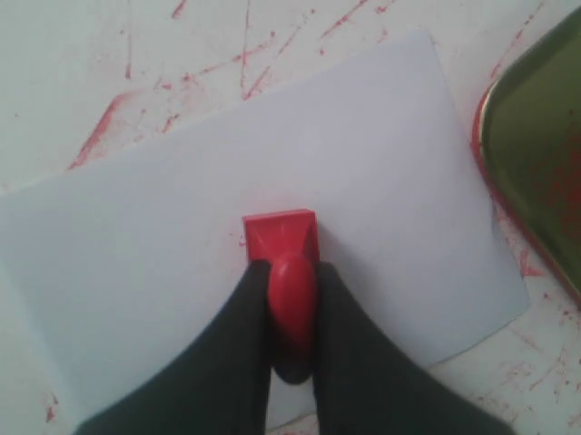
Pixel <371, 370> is 7 cm above the table.
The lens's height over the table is 14 cm.
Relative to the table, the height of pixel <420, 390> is 8 cm.
